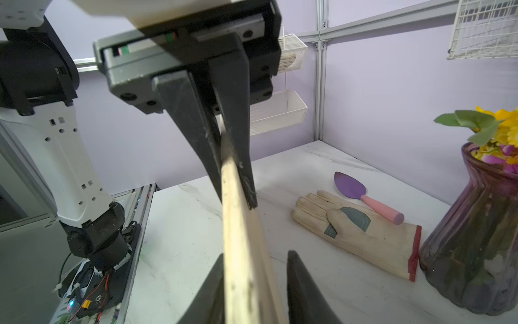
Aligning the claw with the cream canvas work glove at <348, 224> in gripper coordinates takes 0.200 meters right and 0.210 meters down.
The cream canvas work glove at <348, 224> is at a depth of 0.397 meters.
